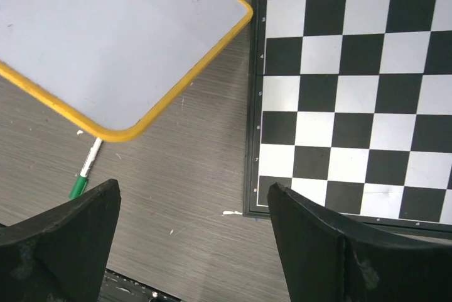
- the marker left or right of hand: left
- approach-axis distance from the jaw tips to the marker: 13 centimetres
